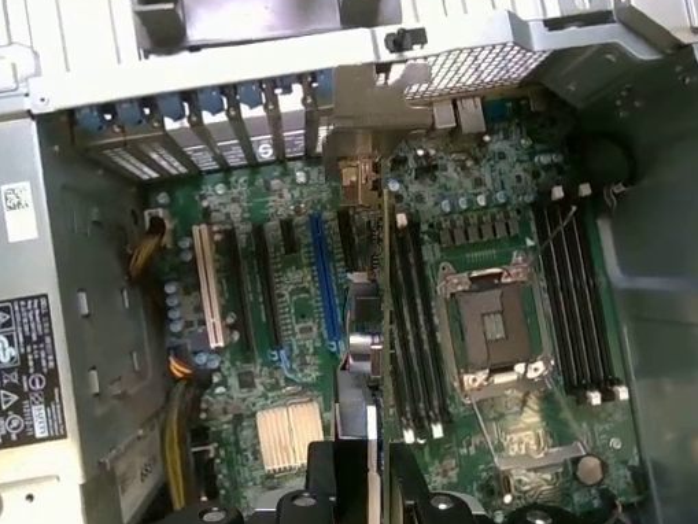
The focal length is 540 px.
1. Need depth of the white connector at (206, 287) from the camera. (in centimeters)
36.9
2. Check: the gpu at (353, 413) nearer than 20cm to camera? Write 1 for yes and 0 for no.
1
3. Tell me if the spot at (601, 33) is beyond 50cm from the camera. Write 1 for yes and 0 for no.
0
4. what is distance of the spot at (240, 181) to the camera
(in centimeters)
38.9
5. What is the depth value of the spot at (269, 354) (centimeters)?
38.2
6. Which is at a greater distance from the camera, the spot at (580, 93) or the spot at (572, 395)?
spot at (572, 395)
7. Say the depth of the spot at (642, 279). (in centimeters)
37.6
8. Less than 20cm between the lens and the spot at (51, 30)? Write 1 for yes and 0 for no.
0
